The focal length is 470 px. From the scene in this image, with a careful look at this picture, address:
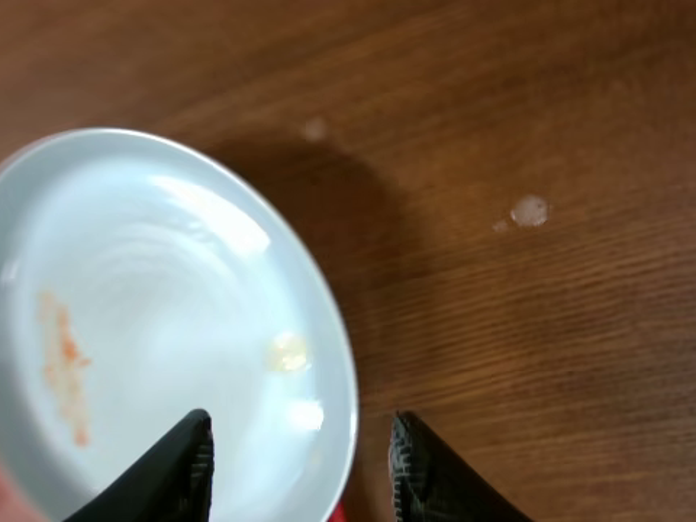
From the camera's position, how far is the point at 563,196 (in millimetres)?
184

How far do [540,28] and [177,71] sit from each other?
0.151 metres

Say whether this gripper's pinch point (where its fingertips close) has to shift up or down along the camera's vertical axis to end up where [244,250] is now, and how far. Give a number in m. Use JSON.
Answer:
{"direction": "up", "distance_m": 0.039}

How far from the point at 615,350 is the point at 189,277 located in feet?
0.556

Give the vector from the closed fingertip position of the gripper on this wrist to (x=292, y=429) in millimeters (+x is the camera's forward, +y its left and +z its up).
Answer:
(99, 14, -35)

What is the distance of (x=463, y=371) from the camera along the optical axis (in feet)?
0.626

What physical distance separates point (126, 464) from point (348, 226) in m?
0.150

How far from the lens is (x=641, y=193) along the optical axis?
0.594 feet

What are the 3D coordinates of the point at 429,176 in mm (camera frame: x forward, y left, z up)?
(191, -32, 34)

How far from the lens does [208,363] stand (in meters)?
0.200

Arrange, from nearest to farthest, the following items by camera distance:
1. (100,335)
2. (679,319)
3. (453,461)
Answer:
(453,461)
(679,319)
(100,335)

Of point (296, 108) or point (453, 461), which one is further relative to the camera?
point (296, 108)

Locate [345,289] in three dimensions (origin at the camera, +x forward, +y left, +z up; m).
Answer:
(0.197, 0.001, -0.012)

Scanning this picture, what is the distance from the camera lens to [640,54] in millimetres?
180

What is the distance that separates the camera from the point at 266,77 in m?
0.200

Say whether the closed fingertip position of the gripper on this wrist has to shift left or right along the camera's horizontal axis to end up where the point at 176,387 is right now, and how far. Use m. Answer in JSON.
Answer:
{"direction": "left", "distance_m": 0.067}

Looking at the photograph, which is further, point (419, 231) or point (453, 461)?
point (419, 231)

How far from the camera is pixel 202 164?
0.179 m

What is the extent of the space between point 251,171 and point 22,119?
0.411 feet

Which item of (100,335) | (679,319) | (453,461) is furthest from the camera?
(100,335)

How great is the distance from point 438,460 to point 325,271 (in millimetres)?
130

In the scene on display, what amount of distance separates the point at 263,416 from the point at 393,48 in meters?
0.161

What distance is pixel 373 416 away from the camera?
196mm

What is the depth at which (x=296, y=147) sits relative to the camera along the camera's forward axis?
19.9 centimetres

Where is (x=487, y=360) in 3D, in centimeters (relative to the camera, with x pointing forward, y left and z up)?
(19.0, -5.4, -3.9)

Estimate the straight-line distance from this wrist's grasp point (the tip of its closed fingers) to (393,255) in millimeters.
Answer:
109
